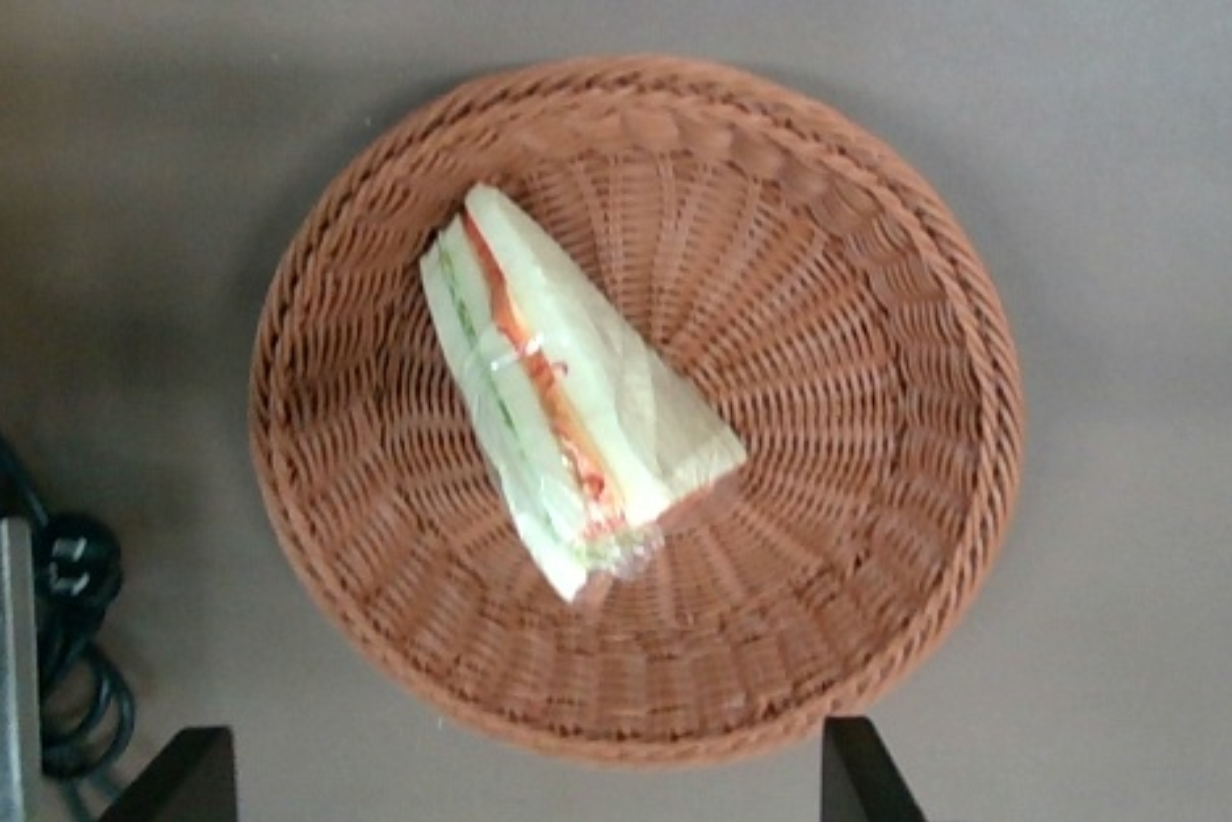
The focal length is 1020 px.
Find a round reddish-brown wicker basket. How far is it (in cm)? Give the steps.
Pixel: (852, 311)
Edge pixels: (250, 411), (1020, 411)
Span in pixels = 1020 − 250 = 770 px
Physical span ≈ 29.0 cm
Depth = focal length × physical span ÷ span in pixels = 1020 × 29.0 ÷ 770 = 38.4 cm
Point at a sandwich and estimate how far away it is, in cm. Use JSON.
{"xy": [576, 395], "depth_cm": 33.0}
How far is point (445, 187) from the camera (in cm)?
38.1
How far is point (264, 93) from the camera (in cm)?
39.8
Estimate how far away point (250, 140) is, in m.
0.405
